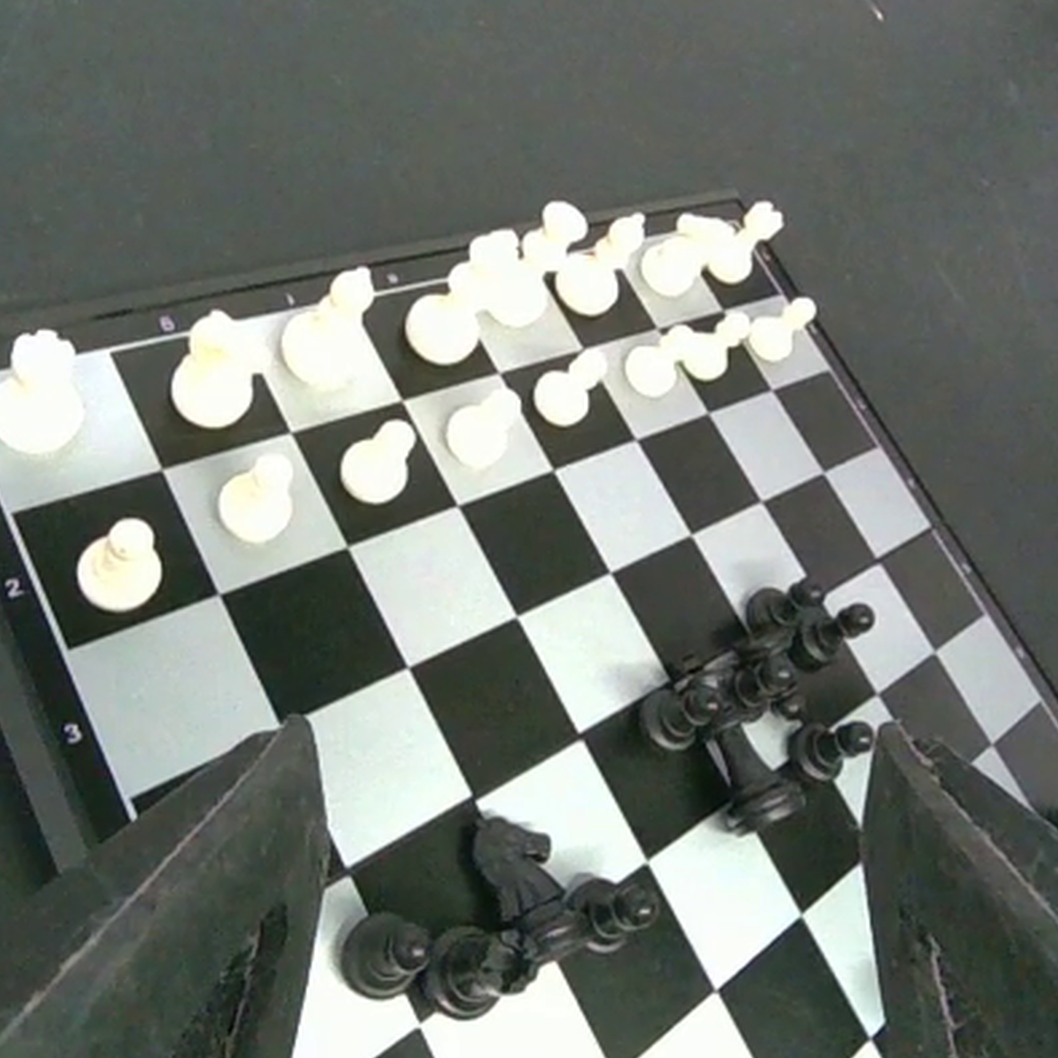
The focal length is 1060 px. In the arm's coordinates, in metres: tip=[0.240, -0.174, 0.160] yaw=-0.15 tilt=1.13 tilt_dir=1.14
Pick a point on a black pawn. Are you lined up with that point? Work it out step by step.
Black pawn: pixel (382, 959)
Where the gripper would land if lowered straight down: (217, 976)
Error right in the picture: about 0.024 m
Error up in the picture: about 0.003 m
Picture right, in the arm's axes = (cos(yaw), sin(yaw)) = (cos(-0.15), sin(-0.15)) = (0.989, -0.149)
Picture up, in the arm's axes = (-sin(yaw), cos(yaw)) = (0.149, 0.989)
Move = error right * picture right + error up * picture up = 0.024 * (0.989, -0.149) + 0.003 * (0.149, 0.989) = (0.024, -0.001) m
New position = tip + move = (0.240, -0.174) + (0.024, -0.001) = (0.264, -0.175) m
Distance to move = sqrt(0.024^2 + (-0.001)^2) = 0.024 m
Lined up (within 0.02 m)? 0.024 >= 0.02, so no
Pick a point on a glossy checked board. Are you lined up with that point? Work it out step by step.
Glossy checked board: pixel (465, 635)
Where the gripper would land if lowered straight down: (217, 976)
Error right in the picture: about 0.039 m
Error up in the picture: about 0.075 m
Picture right, in the arm's axes = (cos(yaw), sin(yaw)) = (cos(-0.15), sin(-0.15)) = (0.989, -0.149)
Picture up, in the arm's axes = (-sin(yaw), cos(yaw)) = (0.149, 0.989)
Move = error right * picture right + error up * picture up = 0.039 * (0.989, -0.149) + 0.075 * (0.149, 0.989) = (0.050, 0.068) m
New position = tip + move = (0.240, -0.174) + (0.050, 0.068) = (0.290, -0.106) m
Distance to move = sqrt(0.050^2 + 0.068^2) = 0.084 m
Lined up (within 0.02 m)? 0.084 >= 0.02, so no
